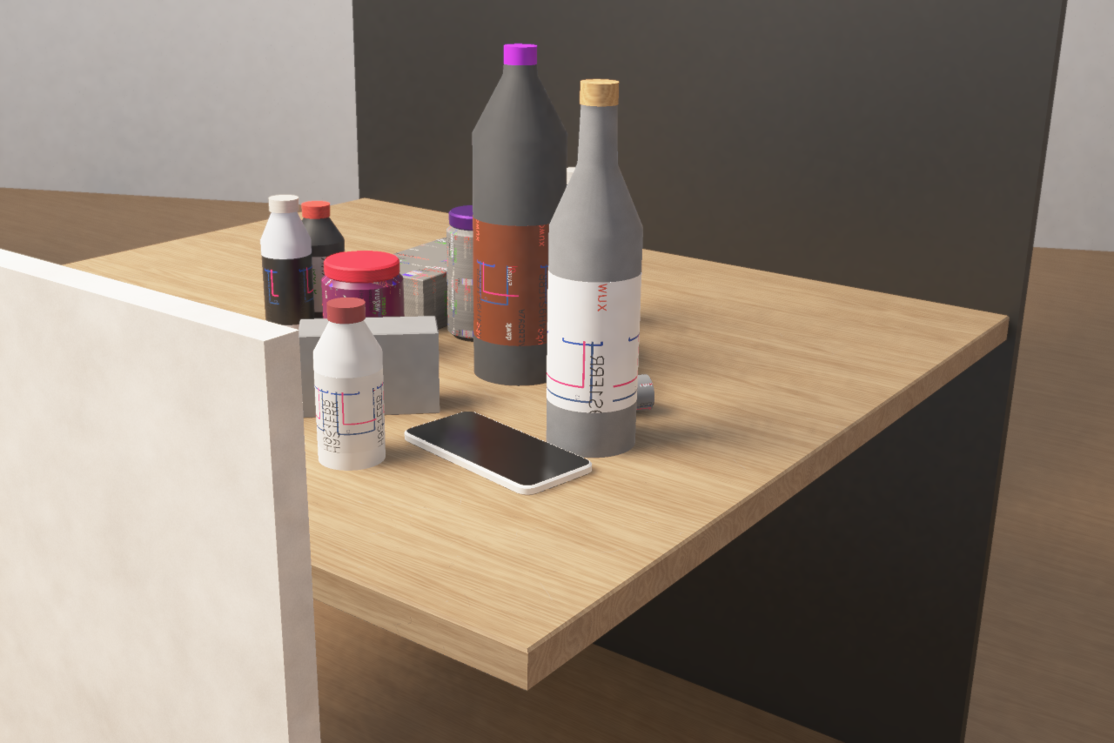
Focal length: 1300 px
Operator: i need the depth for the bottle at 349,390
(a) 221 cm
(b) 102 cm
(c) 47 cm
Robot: (b) 102 cm
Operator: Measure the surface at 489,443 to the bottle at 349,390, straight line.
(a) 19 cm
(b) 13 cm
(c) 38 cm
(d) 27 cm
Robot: (b) 13 cm
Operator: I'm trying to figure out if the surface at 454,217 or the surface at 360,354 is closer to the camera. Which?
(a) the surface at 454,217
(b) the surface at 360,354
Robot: (b) the surface at 360,354
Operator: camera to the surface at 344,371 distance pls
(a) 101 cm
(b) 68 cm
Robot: (a) 101 cm
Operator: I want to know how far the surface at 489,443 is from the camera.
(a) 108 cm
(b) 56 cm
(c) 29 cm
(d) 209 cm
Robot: (a) 108 cm
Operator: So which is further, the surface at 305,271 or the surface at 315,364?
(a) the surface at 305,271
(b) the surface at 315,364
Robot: (a) the surface at 305,271
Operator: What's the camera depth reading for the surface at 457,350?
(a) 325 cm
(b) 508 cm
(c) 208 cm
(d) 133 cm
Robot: (d) 133 cm
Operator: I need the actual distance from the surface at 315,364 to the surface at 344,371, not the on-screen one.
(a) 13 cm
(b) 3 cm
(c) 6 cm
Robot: (b) 3 cm
